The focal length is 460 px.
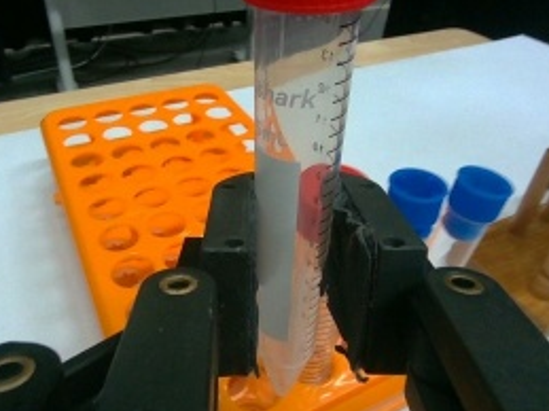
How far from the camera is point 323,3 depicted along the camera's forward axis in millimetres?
56

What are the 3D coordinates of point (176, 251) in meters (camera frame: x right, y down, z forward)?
(-0.044, 0.020, 0.206)

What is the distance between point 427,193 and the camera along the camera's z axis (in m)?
0.132

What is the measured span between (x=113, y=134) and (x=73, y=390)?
239 millimetres

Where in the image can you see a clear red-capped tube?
(299, 155)

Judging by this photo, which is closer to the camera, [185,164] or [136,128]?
[185,164]

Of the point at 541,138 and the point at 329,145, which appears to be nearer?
the point at 329,145

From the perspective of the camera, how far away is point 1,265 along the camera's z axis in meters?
0.247

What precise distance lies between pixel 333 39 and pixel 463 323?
4.2 centimetres

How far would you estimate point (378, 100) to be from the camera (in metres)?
0.442

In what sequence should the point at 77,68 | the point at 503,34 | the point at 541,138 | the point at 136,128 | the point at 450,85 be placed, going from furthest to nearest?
the point at 77,68
the point at 503,34
the point at 450,85
the point at 541,138
the point at 136,128

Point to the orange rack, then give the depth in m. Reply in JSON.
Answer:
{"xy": [140, 166], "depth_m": 0.252}

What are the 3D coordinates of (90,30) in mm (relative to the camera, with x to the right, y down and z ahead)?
(-806, -764, 1952)

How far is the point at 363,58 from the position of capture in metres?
0.567

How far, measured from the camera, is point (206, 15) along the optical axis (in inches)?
86.69

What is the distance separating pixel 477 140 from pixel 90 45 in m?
1.943

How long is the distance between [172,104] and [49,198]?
0.102 meters

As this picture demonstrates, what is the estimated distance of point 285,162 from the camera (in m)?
0.072

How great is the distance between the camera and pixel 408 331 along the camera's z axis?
0.254ft
